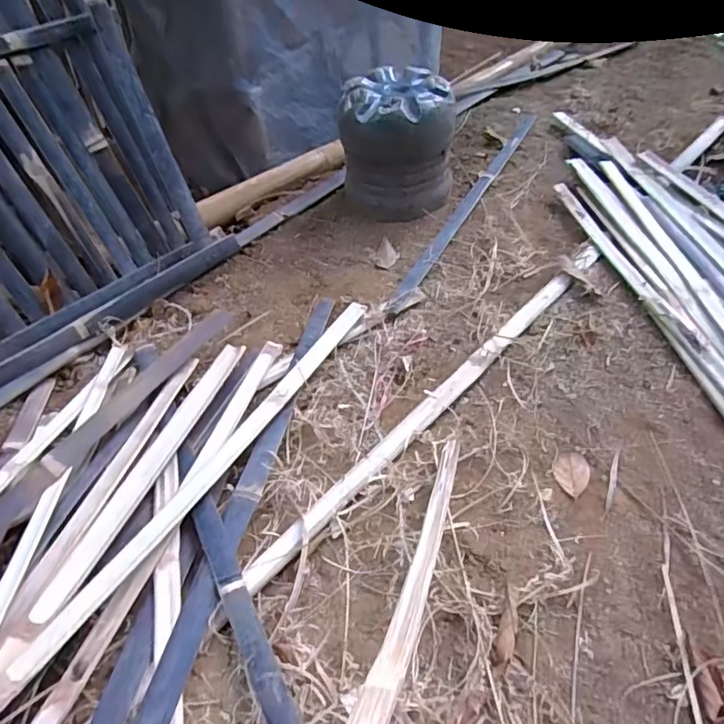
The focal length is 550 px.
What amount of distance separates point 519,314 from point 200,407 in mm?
563

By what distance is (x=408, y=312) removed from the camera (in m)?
1.004

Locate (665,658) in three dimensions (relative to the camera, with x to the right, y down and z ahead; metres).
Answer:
(0.329, 0.321, 0.591)

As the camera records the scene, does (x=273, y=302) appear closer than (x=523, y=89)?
Yes

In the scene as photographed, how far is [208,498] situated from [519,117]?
1317mm

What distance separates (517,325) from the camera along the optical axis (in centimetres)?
95.0

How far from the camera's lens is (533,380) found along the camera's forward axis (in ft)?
2.856

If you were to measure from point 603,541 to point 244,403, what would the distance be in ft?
1.740

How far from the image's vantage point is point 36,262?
1021mm

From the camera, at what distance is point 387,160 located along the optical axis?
43.52 inches

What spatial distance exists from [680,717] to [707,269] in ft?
2.357

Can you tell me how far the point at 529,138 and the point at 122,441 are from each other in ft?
4.013

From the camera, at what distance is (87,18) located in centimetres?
94.2

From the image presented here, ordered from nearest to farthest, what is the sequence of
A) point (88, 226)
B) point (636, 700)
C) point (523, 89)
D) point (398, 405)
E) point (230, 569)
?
point (636, 700) → point (230, 569) → point (398, 405) → point (88, 226) → point (523, 89)

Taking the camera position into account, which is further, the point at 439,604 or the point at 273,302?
the point at 273,302

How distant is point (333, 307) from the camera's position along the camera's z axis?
1.038 metres

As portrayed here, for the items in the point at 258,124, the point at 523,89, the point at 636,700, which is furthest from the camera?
the point at 523,89

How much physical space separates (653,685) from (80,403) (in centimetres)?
87.4

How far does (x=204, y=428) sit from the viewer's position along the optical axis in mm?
842

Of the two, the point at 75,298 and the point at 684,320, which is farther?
the point at 75,298

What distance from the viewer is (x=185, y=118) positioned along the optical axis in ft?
4.774

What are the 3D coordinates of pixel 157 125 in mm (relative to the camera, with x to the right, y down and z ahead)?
(-380, -438, 1011)

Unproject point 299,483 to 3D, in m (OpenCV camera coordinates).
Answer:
(-0.088, 0.172, 0.774)
